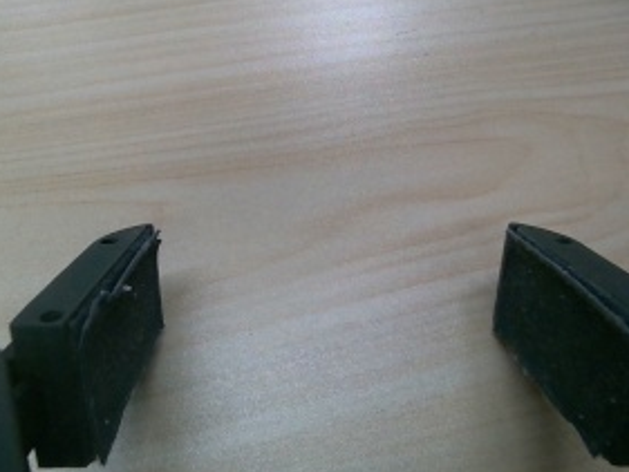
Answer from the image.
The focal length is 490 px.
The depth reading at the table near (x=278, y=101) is 13.5 cm.
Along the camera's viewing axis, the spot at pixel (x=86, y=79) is 13.6 cm out.
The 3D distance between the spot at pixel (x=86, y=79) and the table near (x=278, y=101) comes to 5.7 cm.
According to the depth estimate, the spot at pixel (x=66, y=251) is 11.0 cm from the camera.
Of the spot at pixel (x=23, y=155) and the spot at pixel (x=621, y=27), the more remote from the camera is the spot at pixel (x=621, y=27).
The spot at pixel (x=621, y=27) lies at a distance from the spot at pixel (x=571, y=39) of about 1.8 cm.
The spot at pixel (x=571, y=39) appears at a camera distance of 15.4 cm.
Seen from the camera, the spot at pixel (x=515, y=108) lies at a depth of 13.9 cm.
